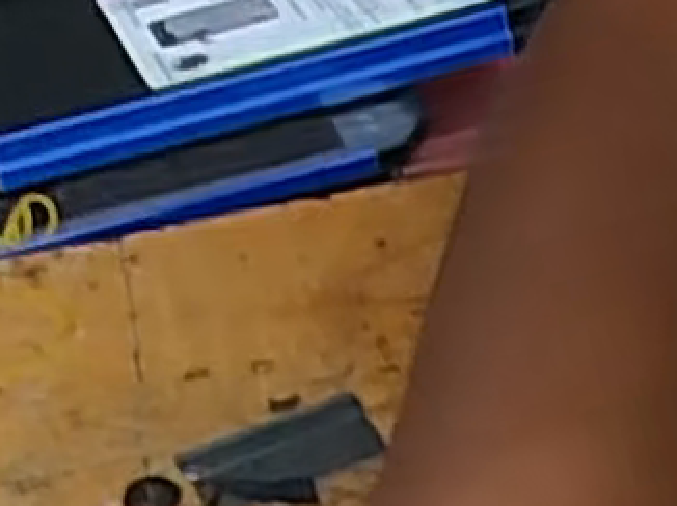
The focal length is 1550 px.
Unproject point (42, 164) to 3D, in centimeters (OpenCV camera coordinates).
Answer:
(-7.2, -2.1, 37.4)

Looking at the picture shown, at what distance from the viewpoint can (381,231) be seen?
351 mm

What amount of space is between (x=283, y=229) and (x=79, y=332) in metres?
0.056

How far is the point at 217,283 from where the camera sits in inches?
13.49

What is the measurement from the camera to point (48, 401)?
31.4cm

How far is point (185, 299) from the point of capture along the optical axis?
337 millimetres

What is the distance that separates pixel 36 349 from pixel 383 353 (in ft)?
0.239

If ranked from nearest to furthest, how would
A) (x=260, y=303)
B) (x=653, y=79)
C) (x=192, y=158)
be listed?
(x=653, y=79), (x=260, y=303), (x=192, y=158)

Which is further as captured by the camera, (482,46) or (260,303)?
(482,46)

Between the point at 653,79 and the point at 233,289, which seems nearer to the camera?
the point at 653,79

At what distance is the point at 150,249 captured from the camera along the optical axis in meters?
0.349

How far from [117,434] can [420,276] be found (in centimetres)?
7.6

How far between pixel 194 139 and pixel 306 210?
4.1cm

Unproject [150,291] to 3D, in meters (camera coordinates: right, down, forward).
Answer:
(-0.041, 0.008, 0.338)

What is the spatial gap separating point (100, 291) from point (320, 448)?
0.226 feet

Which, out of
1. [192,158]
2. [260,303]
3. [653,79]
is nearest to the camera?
[653,79]

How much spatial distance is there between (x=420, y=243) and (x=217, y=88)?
70 millimetres

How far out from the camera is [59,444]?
1.000ft

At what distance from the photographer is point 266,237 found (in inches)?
14.02

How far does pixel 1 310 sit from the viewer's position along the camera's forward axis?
1.103 feet

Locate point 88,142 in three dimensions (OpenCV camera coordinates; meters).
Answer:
(-0.061, -0.027, 0.374)

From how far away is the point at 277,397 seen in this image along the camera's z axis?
0.312 m
